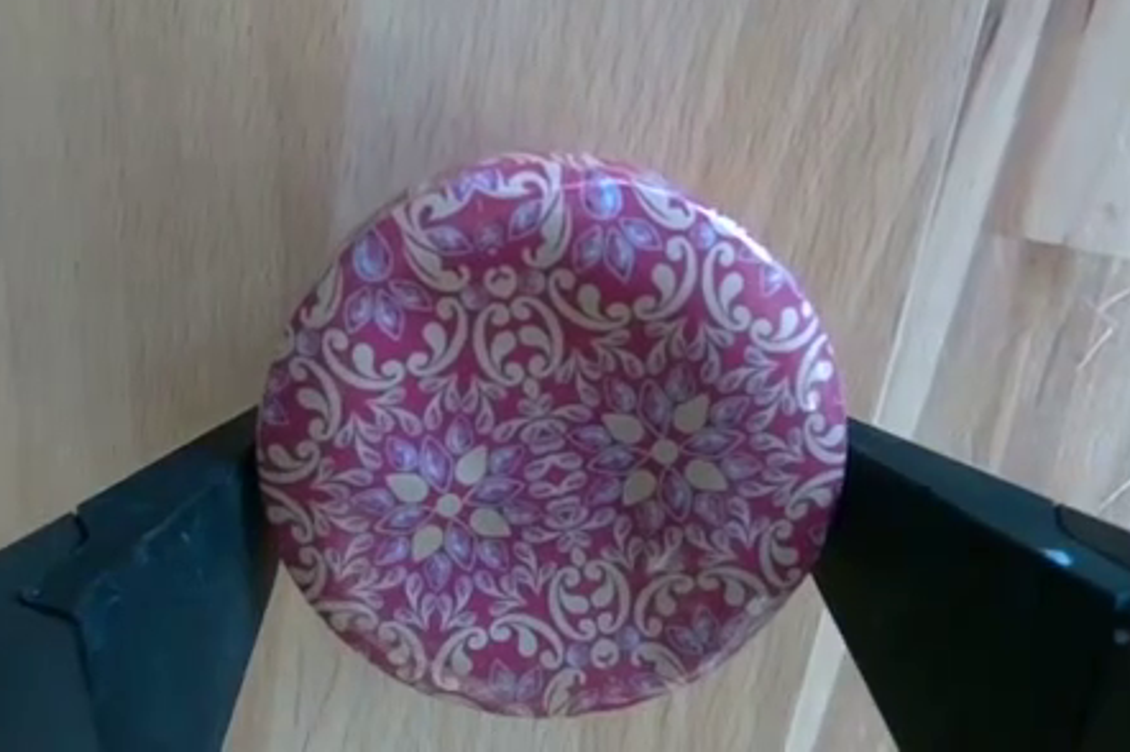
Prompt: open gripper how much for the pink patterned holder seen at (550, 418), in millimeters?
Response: 58

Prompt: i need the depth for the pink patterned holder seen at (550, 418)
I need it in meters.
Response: 0.083

